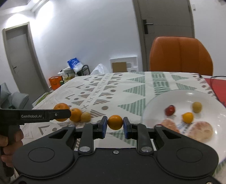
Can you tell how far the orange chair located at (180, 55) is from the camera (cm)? Around 60.0 centimeters
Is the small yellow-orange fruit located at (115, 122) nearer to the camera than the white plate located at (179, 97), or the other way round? The small yellow-orange fruit
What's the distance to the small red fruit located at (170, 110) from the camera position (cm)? Around 20.7 centimeters
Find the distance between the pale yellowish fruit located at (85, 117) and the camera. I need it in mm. Around 255 millimeters
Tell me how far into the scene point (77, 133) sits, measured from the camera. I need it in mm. Around 85 millimeters
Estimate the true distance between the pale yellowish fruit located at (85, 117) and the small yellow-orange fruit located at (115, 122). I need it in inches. Around 5.8 inches
